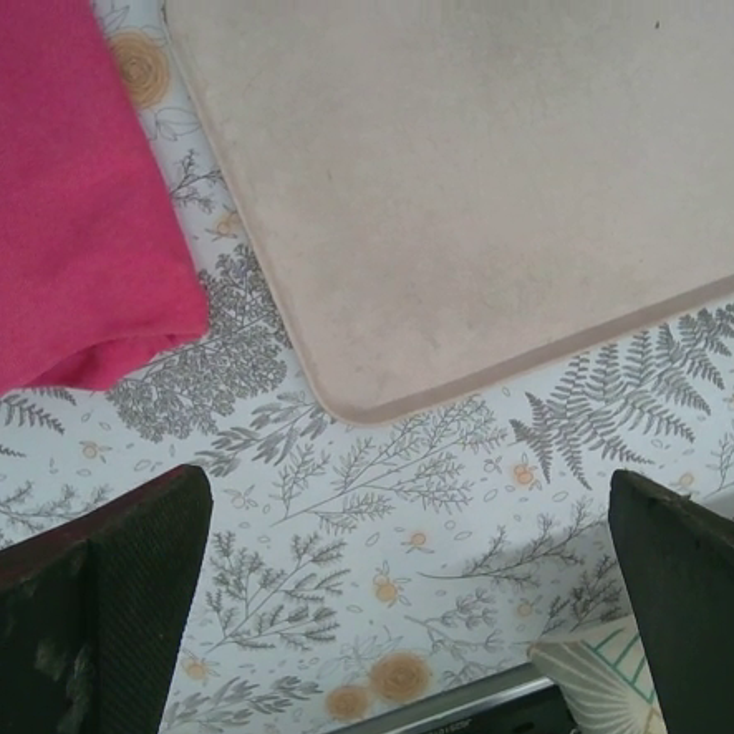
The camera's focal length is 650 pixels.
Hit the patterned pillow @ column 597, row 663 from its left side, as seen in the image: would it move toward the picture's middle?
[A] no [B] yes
A
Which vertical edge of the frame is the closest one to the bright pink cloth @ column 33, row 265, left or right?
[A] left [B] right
A
